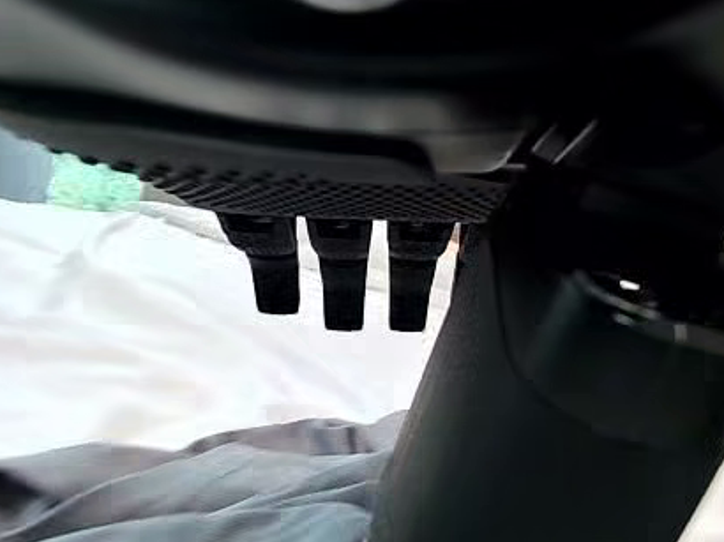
Question: So how far away from us is the point at (x=650, y=290) in this picture? Use cm.
Answer: Looking through the camera, the point at (x=650, y=290) is about 6 centimetres away.

Question: So how far away from us is the point at (x=424, y=468) in this picture? Use cm.
Answer: Looking through the camera, the point at (x=424, y=468) is about 7 centimetres away.

Question: So how far away from us is the point at (x=592, y=500) in this picture? Use cm.
Answer: Looking through the camera, the point at (x=592, y=500) is about 6 centimetres away.

